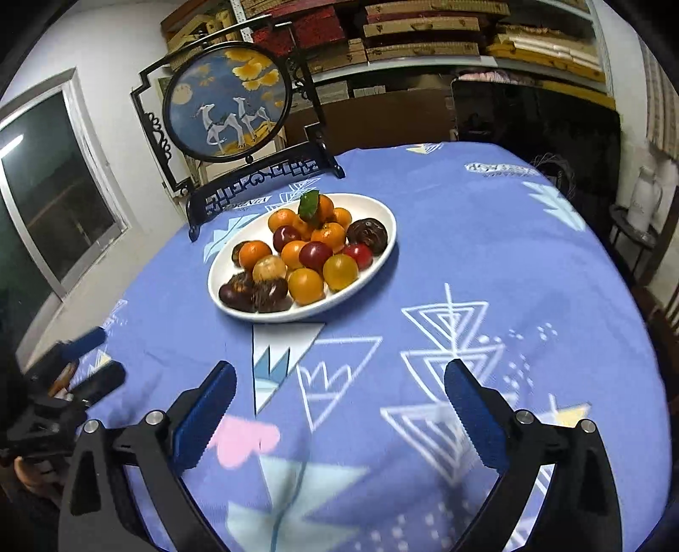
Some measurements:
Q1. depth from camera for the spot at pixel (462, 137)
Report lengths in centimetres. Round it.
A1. 95 centimeters.

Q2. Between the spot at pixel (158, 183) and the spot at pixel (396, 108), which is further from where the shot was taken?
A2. The spot at pixel (158, 183).

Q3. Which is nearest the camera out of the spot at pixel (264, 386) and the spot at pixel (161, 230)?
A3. The spot at pixel (264, 386).

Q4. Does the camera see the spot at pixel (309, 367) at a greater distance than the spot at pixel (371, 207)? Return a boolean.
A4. False

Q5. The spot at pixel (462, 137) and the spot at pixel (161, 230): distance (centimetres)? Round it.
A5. 169 centimeters.

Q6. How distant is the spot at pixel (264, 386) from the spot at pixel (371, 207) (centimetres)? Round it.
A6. 27 centimeters.

